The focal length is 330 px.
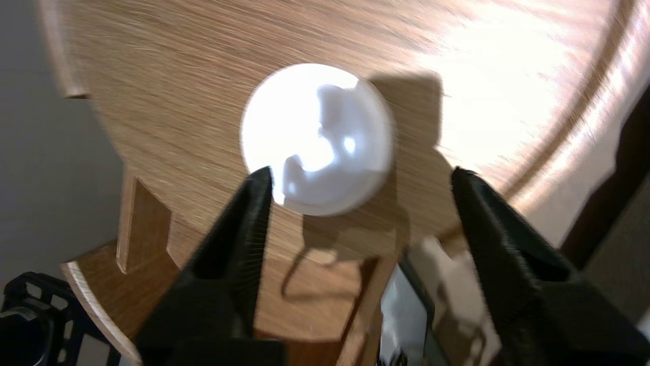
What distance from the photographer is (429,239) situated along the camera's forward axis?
0.22 m

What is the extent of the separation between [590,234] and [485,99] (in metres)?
0.66

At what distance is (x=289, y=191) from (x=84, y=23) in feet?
0.78

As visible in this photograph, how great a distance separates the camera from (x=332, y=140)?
0.16 m

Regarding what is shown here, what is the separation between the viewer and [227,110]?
24.1 cm

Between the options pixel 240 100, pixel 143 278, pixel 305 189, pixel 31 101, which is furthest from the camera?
pixel 31 101

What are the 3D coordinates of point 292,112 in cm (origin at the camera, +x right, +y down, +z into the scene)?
(-1.7, -3.7, 16.7)

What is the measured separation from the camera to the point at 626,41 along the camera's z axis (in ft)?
0.54

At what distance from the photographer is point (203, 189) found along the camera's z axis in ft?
0.87

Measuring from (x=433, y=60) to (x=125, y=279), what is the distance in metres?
0.38

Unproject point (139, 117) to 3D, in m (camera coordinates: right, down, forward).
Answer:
(-0.151, -0.056, 0.266)

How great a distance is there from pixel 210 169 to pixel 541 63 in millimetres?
230

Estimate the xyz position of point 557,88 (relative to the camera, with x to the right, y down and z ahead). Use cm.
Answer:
(12.7, -5.3, 17.8)

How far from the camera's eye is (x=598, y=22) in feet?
0.55

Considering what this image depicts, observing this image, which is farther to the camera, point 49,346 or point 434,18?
point 49,346

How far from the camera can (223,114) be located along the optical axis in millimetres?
243

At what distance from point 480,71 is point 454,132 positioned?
3.7cm

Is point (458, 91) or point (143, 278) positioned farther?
point (143, 278)

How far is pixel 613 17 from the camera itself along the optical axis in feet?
0.53

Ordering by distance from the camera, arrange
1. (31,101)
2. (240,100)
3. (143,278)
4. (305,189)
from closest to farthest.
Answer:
1. (305,189)
2. (240,100)
3. (143,278)
4. (31,101)

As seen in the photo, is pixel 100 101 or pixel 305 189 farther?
pixel 100 101

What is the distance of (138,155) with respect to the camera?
0.28 metres
